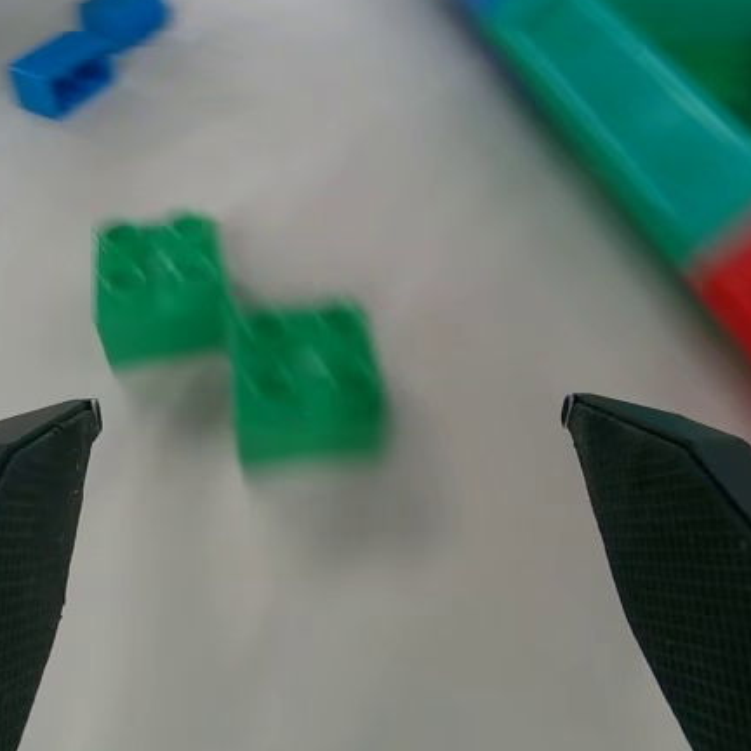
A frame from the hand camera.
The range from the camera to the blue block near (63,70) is 9.1 inches.
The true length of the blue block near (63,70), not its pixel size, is 1.5 inches.
